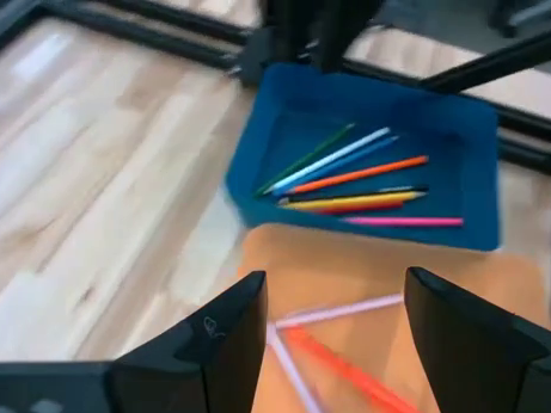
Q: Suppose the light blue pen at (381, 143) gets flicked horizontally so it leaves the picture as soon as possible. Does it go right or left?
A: Right
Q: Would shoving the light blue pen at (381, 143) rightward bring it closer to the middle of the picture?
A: No
